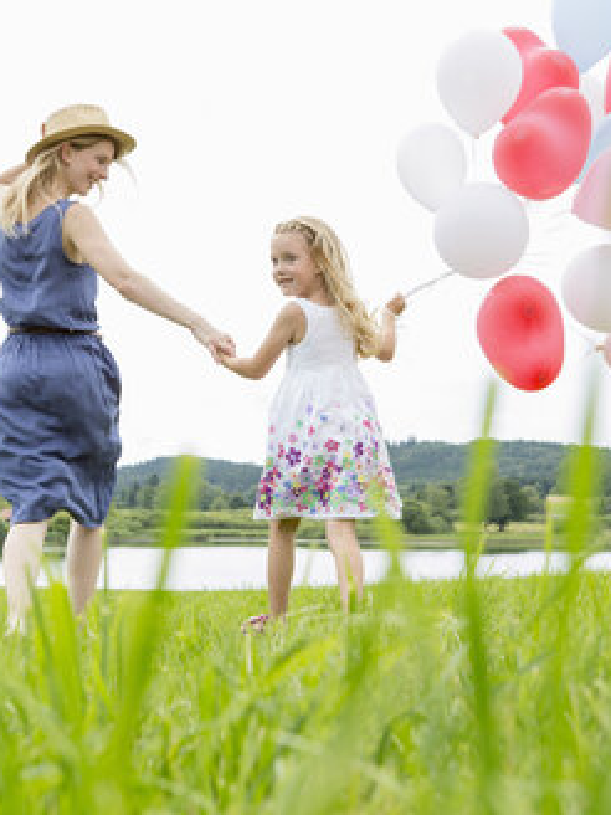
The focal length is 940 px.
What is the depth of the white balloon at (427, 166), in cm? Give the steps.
Edges: (433, 122), (433, 211)
Actual size ≈ 35.1 cm
Size in the image = 211 − 122 = 89 px
Depth = focal length × actual size ÷ size in the image = 940 × 35.1 ÷ 89 = 370.7 cm
